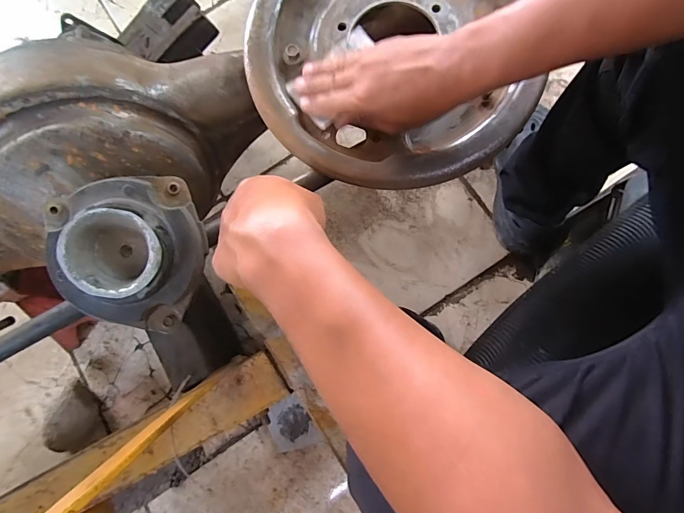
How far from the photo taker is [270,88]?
0.369m

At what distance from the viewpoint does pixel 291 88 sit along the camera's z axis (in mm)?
378

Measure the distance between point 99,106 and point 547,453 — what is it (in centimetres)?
42.3

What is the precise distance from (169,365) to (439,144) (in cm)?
46.2

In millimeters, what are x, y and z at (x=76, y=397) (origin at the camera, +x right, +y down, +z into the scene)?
(-439, 233, 622)

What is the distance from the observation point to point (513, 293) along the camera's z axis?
671 millimetres

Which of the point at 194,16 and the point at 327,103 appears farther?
the point at 194,16

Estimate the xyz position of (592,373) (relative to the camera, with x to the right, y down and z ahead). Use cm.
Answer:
(18.8, 8.7, 28.2)

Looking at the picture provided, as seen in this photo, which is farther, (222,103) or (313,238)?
(222,103)

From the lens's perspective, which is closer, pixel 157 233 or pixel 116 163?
pixel 157 233

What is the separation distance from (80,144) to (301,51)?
0.223 metres

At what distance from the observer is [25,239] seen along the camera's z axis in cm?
37.3

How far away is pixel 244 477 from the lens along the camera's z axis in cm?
64.2

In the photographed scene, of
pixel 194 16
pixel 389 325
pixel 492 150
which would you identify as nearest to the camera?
pixel 389 325

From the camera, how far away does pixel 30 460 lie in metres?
0.639

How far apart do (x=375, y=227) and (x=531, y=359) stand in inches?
14.17

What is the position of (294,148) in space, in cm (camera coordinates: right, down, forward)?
(-4.6, -10.4, 36.4)

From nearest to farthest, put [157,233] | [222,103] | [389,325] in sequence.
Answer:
1. [389,325]
2. [157,233]
3. [222,103]

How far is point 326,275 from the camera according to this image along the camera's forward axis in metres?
0.197

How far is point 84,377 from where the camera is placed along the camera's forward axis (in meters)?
0.673

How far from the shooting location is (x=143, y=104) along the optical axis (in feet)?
1.192

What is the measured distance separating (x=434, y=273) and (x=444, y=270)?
18 mm

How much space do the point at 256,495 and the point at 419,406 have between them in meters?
0.611
